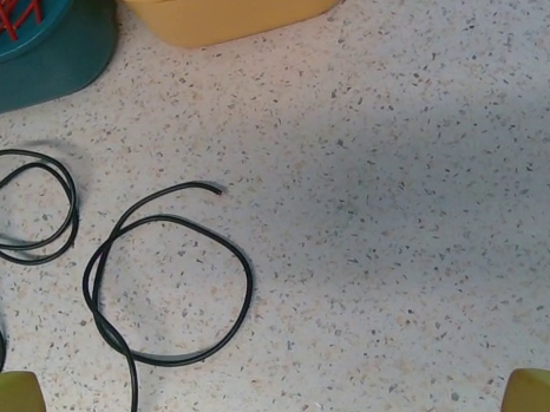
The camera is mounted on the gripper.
- Give the sideways, vertical and forward/back distances from the fingertips to the teal bin at 57,54. In m, please.
- 0.12 meters left, 0.04 meters up and 0.21 meters forward, gripper frame.
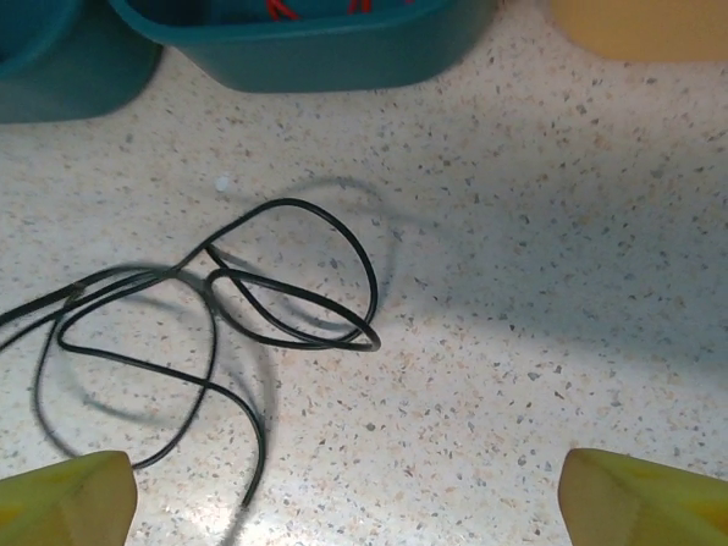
- Give the sideways, vertical and forward/back distances from the fingertips to the teal bin at 26,60. In m, please.
- 0.13 meters left, 0.07 meters up and 0.15 meters forward, gripper frame.
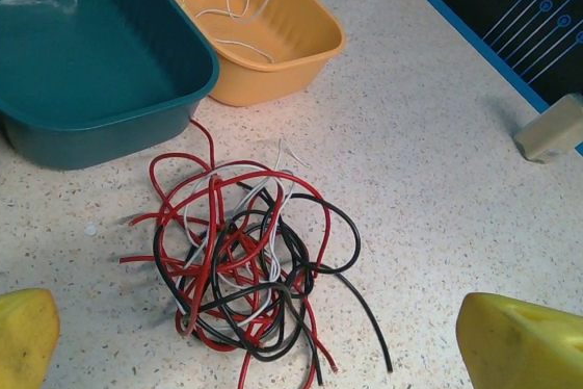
- Give the sideways, vertical and forward/back distances from the fingertips to the orange bin at 295,30. In m, please.
- 0.04 meters right, 0.00 meters up and 0.41 meters forward, gripper frame.
